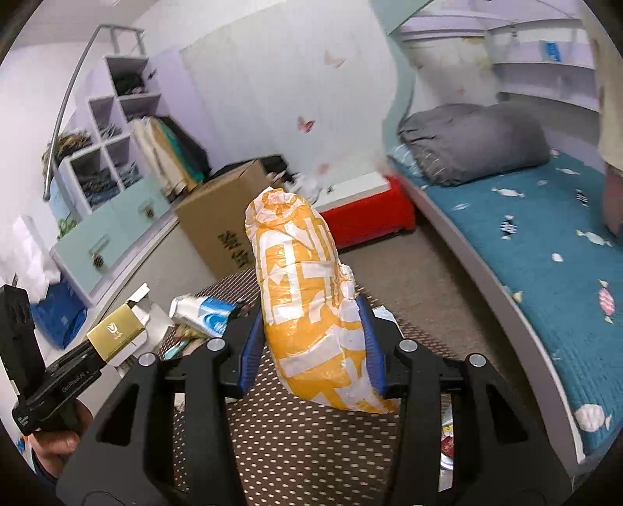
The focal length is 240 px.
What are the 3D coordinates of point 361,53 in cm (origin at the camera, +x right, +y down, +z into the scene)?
(32.6, -126.0, 123.3)

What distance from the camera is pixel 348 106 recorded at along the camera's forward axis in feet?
4.756

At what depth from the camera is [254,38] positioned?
1177 mm

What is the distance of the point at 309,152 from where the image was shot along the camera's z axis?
163.3 centimetres

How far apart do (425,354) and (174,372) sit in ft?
0.278

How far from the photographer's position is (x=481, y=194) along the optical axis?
35.53 inches

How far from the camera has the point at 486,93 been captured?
126.3 cm

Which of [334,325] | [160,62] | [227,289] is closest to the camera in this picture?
[334,325]

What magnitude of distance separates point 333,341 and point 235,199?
105.8cm

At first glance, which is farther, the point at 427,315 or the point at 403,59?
the point at 403,59

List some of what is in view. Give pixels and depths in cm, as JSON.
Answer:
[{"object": "orange-and-white plastic bag", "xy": [308, 300], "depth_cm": 9.8}]

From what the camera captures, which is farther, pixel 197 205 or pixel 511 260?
pixel 197 205

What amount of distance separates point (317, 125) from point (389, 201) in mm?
720

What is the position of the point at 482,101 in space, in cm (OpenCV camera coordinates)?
(133.7, -109.8, 130.1)

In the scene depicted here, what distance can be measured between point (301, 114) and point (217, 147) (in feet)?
2.091

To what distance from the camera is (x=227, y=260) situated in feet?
4.067

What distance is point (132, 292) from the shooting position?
2.406ft

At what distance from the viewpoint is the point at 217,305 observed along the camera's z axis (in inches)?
15.83
